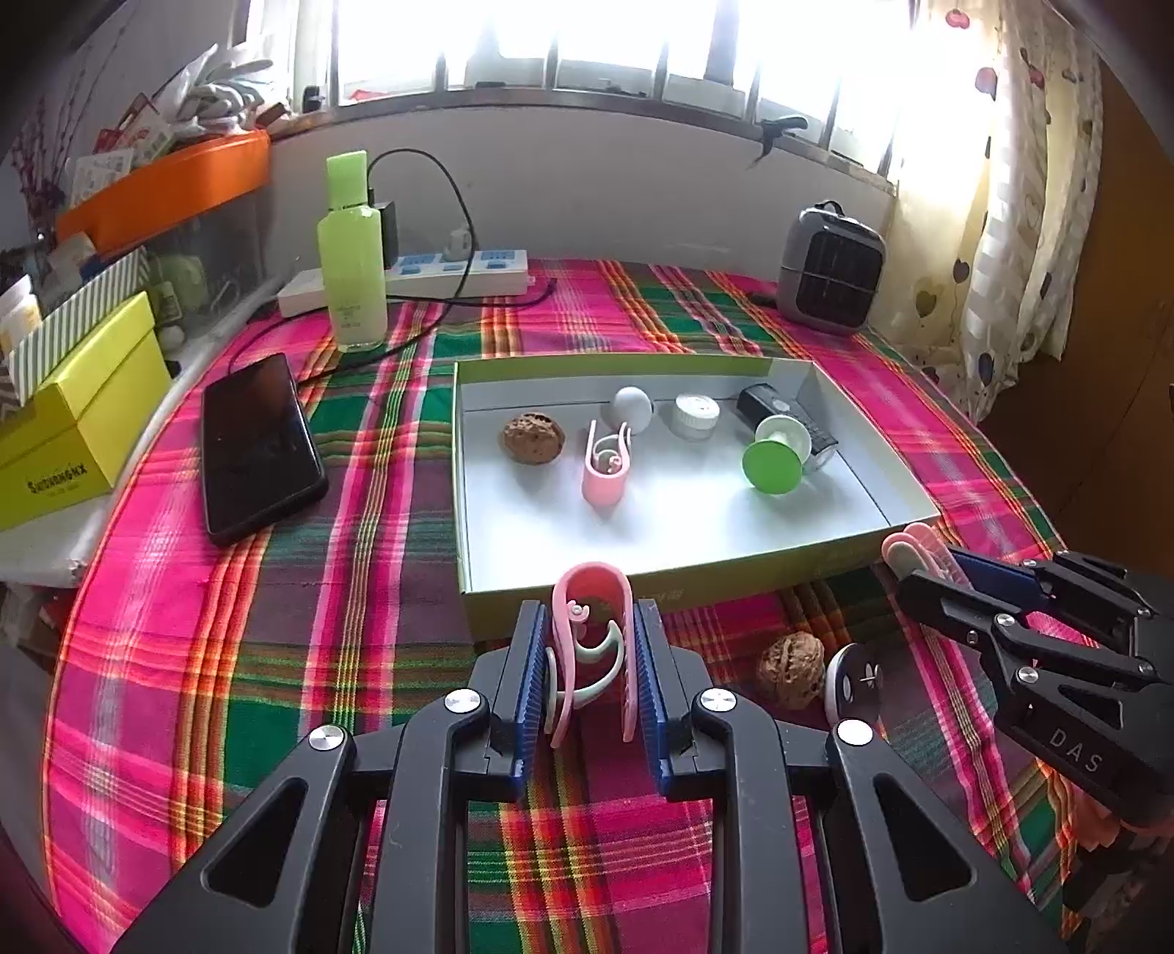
As the camera sees it, on which side, right or left, is the black phone free to be touched without a sideways swipe also catching the walnut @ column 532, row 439?
A) right B) left
=> B
From the camera's view, which way should the pink clip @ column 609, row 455 be slid if it is meant to get closer to the black phone sideways: left or right?
A) left B) right
=> A
Asked which side of the green bottle @ column 348, row 233 the pink clip is on, which answer would be a lie, left or right?
A) left B) right
=> A
To slide the green bottle @ column 348, row 233 horizontally in the image until it touches the walnut, which way does the green bottle @ column 348, row 233 move, right or left?
A) left B) right
=> B
